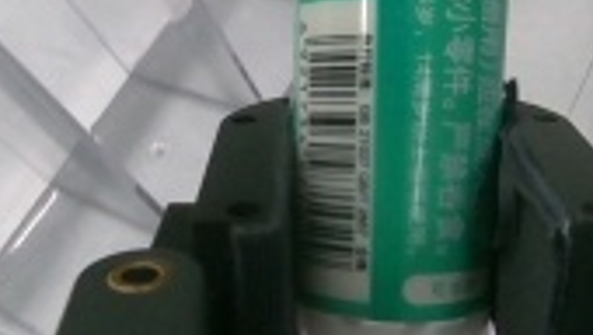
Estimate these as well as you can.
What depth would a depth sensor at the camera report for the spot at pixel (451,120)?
approx. 8.3 centimeters
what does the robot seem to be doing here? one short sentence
it seems to be gripping a green and white tube between its jaws.
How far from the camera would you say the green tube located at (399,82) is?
approx. 8.3 centimeters
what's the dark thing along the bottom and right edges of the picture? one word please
gripper
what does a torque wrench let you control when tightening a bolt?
how much torque is applied
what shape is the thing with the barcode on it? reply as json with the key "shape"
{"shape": "cylinder"}
